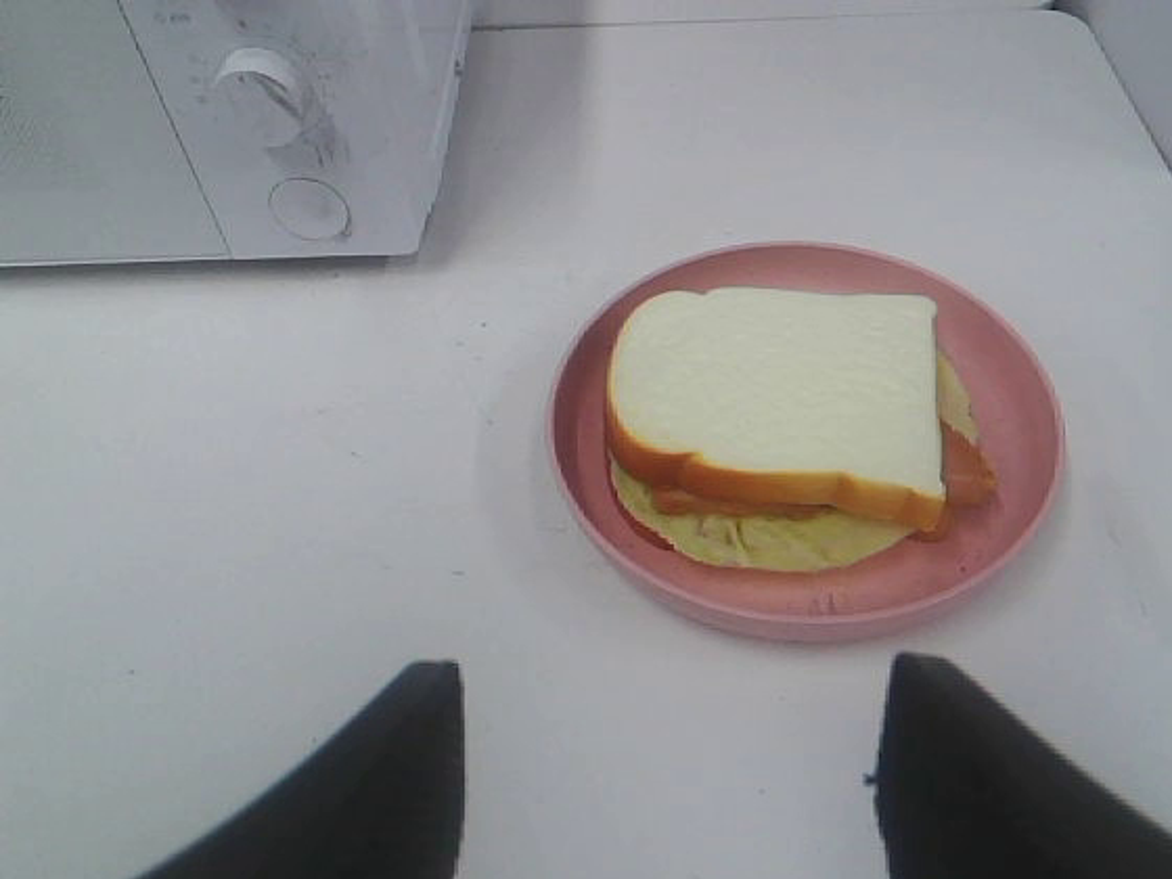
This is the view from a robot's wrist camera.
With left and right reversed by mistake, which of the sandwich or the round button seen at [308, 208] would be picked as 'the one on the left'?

the sandwich

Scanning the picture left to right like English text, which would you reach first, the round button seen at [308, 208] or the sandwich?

the round button

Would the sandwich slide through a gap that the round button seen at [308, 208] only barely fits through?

no

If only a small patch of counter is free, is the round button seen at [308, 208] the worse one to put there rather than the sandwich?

no

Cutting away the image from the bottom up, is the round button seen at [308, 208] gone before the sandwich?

no

